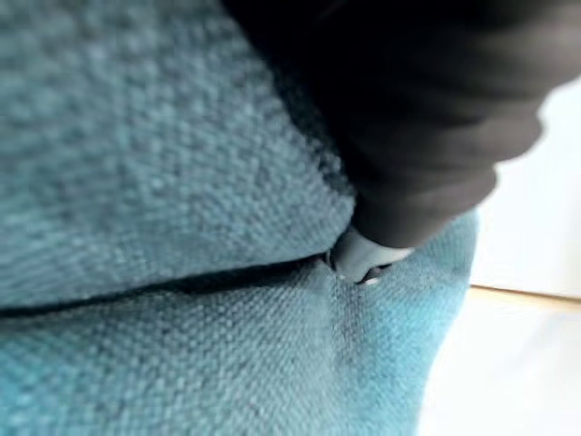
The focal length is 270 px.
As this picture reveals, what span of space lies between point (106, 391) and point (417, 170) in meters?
0.087

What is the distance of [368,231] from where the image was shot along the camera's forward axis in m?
0.082

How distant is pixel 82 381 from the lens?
62 mm

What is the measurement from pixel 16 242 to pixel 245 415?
69mm

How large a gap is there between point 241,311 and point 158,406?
31 millimetres

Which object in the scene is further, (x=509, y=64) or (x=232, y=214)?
(x=232, y=214)

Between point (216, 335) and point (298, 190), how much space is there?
4.9 cm

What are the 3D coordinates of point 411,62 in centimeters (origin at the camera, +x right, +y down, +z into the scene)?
(2.0, -2.9, 4.9)

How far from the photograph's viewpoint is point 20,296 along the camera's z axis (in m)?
0.060

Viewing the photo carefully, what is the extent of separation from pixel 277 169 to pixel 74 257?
0.048m

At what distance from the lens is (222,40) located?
4.7 centimetres

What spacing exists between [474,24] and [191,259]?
0.076 meters

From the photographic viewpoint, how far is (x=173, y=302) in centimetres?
7.9

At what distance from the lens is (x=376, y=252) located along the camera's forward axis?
8.5cm

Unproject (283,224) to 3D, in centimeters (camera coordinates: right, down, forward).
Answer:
(-0.4, 0.0, 7.8)

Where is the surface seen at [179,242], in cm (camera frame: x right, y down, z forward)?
(-3.0, 0.4, 6.8)

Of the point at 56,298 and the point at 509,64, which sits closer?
the point at 509,64

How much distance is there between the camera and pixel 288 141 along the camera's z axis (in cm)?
6.2

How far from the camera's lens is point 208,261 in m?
0.078

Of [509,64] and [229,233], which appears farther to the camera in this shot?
[229,233]

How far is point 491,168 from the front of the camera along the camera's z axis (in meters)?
0.065
